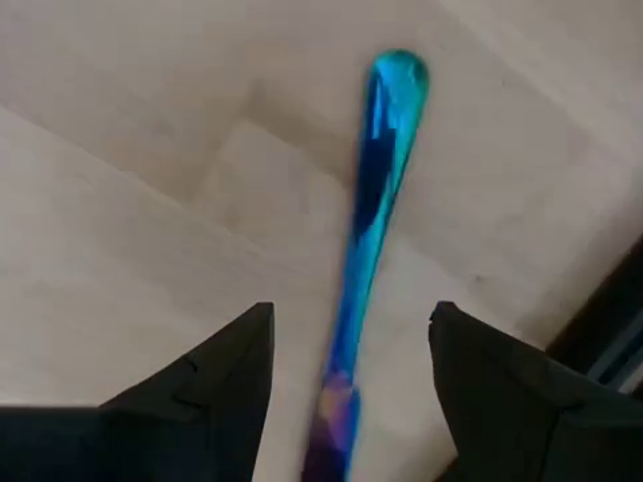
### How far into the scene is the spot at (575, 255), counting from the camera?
approx. 176 mm

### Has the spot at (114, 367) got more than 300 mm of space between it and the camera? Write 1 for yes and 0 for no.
0

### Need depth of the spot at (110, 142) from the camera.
approx. 137 mm

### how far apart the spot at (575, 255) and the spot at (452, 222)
approx. 57 mm

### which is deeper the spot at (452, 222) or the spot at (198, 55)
the spot at (452, 222)

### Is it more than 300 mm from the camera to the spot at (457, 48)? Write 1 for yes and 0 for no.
0

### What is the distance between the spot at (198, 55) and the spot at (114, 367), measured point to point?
approx. 116 mm

